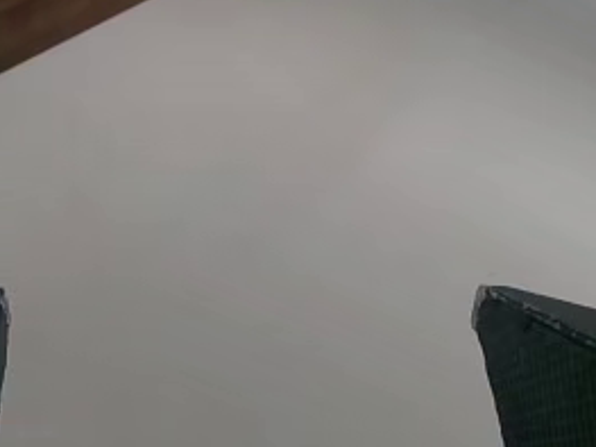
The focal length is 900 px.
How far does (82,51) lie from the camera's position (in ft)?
0.781

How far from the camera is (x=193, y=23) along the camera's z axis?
261mm

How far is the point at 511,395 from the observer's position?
0.101 m

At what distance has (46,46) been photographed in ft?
0.756
